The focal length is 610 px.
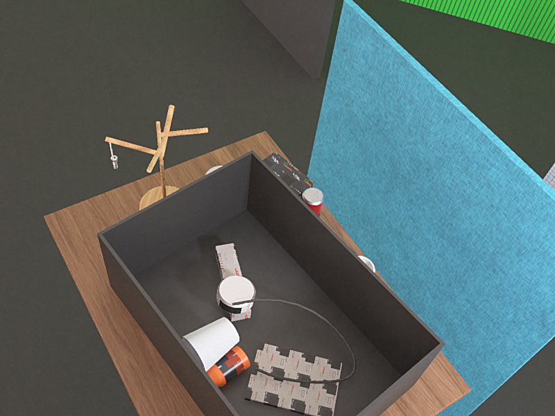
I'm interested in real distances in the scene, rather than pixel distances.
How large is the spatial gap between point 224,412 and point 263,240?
52.1 centimetres

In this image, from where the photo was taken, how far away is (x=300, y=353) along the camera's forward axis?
1.333m

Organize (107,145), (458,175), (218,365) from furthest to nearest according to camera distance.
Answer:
(107,145) → (458,175) → (218,365)

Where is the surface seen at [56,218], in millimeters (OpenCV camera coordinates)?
(-548, 27, 1500)

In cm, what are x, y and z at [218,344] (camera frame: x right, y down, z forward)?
(-12.1, 28.0, 123.5)

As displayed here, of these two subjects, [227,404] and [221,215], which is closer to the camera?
[227,404]

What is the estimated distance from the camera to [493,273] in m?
1.443

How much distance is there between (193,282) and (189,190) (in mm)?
235

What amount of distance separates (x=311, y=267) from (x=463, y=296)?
0.441m

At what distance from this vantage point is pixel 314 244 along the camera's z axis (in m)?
1.366

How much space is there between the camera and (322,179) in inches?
79.09

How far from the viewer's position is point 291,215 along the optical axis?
139.1cm

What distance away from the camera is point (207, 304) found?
4.583 ft

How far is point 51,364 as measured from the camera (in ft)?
6.973

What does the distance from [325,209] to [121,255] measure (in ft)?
1.794

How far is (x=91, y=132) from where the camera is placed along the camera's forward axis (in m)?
2.786

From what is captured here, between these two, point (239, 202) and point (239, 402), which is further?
point (239, 202)
